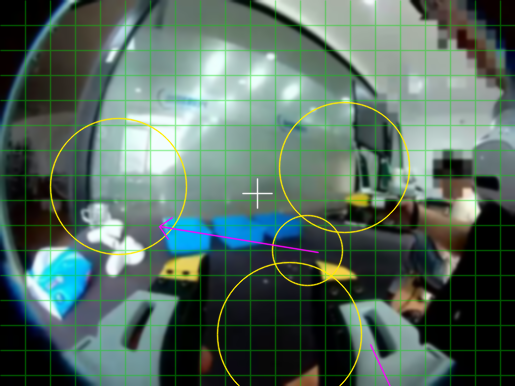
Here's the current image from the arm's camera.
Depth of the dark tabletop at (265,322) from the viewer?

18.4 cm

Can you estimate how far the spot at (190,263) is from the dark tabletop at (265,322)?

18.0 cm

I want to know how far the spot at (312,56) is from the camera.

106.5 cm

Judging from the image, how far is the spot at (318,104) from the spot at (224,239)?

112.2 cm

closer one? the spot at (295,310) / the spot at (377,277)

The spot at (295,310)

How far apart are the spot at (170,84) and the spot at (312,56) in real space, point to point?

113.2 cm

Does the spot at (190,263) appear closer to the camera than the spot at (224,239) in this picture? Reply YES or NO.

YES

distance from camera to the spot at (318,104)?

111.1 cm

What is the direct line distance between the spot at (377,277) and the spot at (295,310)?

20.9 cm

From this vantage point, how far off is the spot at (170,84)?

58.6 cm

